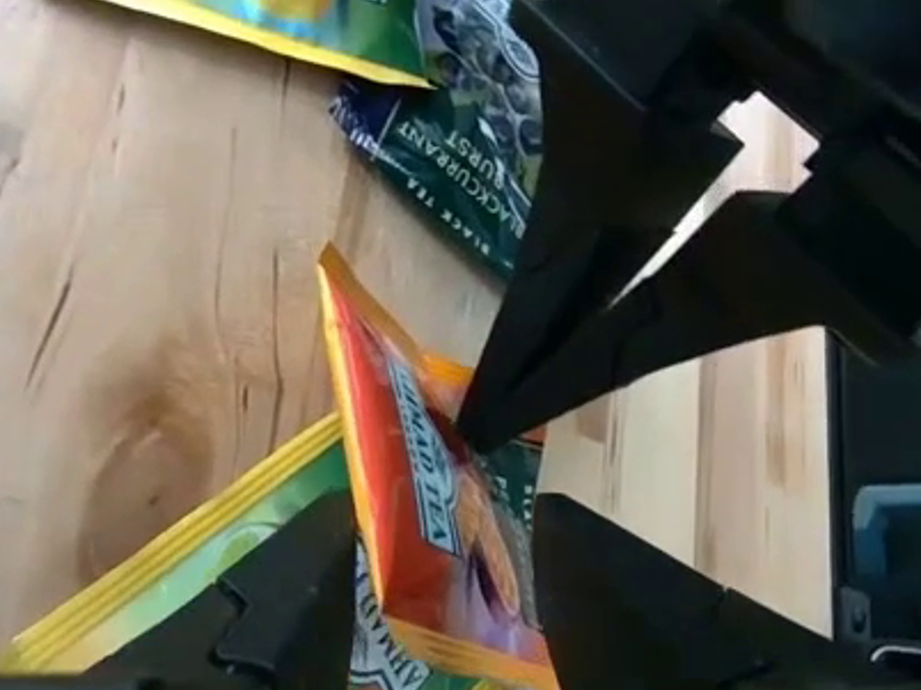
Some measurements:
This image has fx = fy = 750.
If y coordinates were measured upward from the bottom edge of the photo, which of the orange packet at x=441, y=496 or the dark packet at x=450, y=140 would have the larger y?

the dark packet

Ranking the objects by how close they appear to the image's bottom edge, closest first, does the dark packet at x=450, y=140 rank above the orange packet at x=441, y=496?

no

